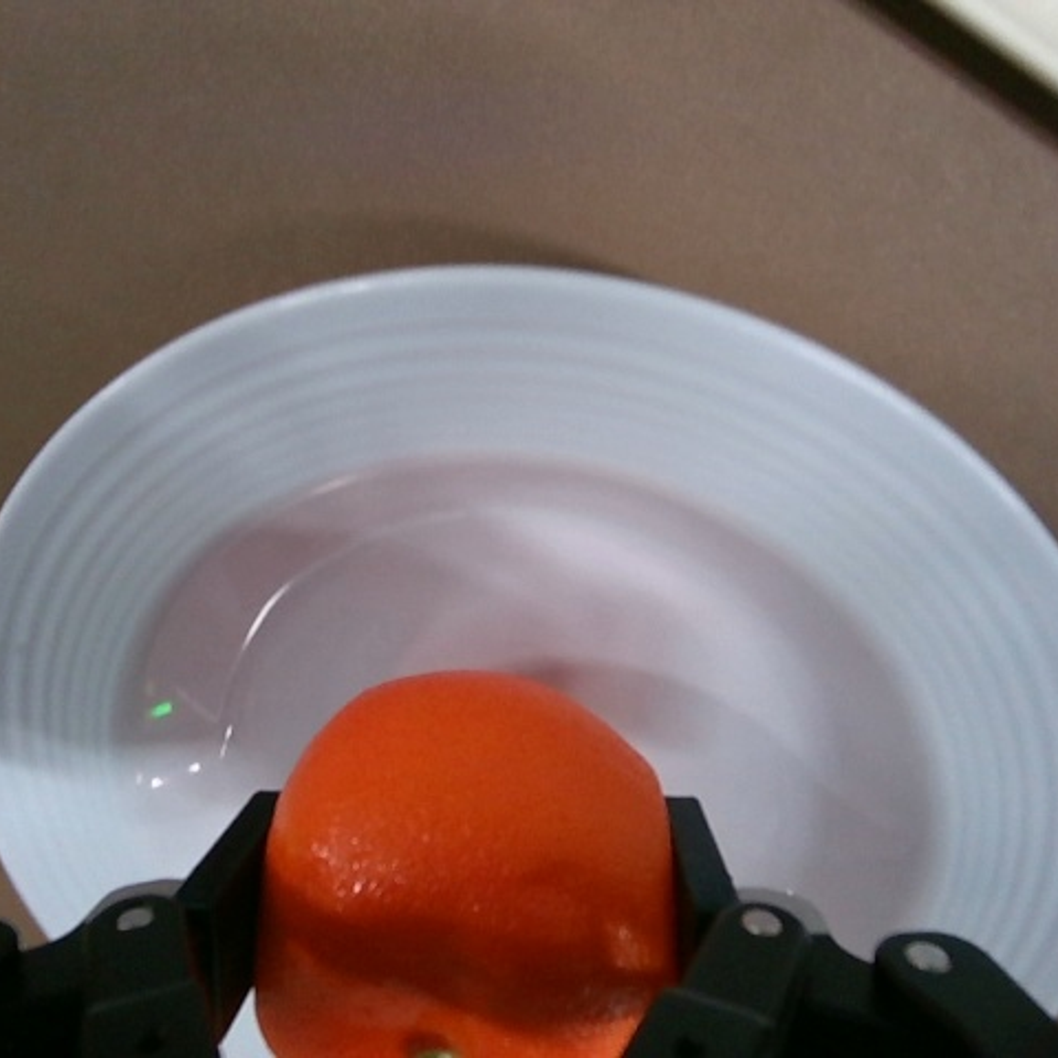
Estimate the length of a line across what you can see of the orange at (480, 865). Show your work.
True size ~ 6.1 cm
Edges: (265, 865), (673, 865)
Size in the image = 673 - 265 = 408 px
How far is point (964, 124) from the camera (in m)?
0.127
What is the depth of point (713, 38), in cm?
12.7
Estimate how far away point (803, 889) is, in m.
0.173
